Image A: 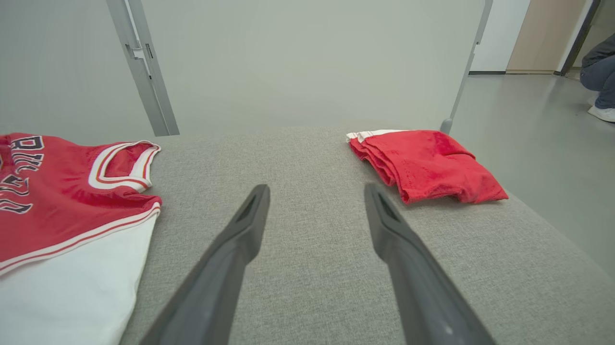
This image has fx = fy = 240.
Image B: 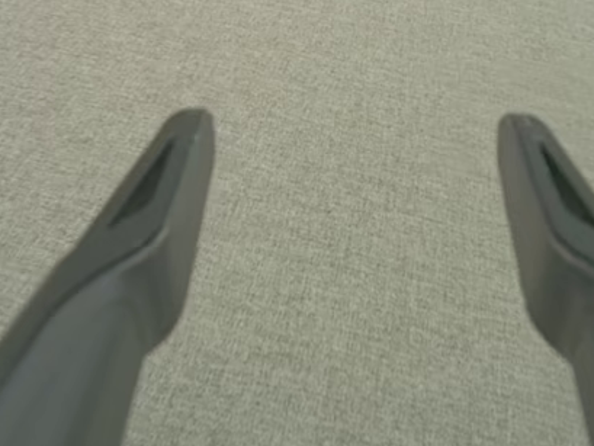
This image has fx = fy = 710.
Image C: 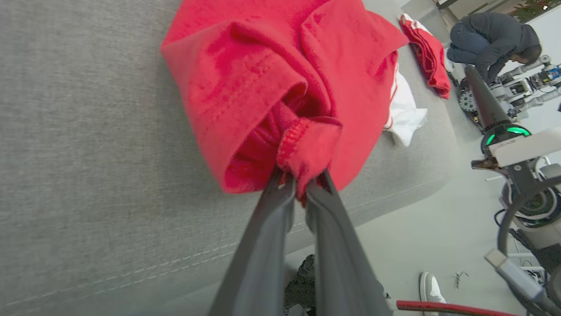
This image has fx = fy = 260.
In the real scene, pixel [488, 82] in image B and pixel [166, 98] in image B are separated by 0.145 m, point to point.
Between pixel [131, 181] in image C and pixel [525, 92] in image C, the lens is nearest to pixel [131, 181] in image C.
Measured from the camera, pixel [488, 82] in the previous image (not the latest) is 0.315 m away.
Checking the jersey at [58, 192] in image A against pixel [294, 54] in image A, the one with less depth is the jersey at [58, 192] in image A.
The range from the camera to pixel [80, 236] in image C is 0.129 m.
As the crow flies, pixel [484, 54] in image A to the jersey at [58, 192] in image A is 4.033 m.
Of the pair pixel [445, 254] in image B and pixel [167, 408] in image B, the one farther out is pixel [445, 254] in image B.
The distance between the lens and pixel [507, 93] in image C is 2.325 m.
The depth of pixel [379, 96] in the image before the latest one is 0.295 m.
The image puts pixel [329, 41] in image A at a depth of 0.684 m.
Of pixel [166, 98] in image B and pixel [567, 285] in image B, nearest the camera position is pixel [567, 285] in image B.
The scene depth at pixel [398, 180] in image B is 0.262 m.
